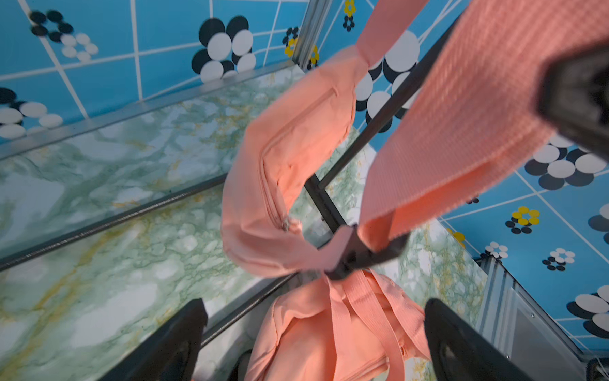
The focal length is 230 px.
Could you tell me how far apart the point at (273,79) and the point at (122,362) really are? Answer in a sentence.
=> The direct distance between the point at (273,79) and the point at (122,362) works out to 59.7 cm.
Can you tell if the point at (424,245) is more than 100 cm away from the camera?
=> No
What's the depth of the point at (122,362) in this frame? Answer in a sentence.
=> In this image, the depth of the point at (122,362) is roughly 7.1 cm.
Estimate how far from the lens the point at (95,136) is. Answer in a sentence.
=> The z-distance from the camera to the point at (95,136) is 36.7 cm.
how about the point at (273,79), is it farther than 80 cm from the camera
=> No
